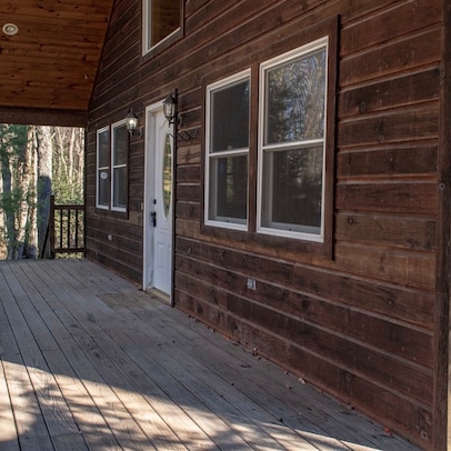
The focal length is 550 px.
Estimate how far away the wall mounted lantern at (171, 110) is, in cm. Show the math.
Opposite edges: (175, 89), (176, 126)
Real span ~ 35.2 cm
Apparent span = sqrt((176 - 175)**2 + (126 - 89)**2) = 37 px
Depth = focal length * real span / apparent span = 550 * 35.2 / 37 = 523.2 cm
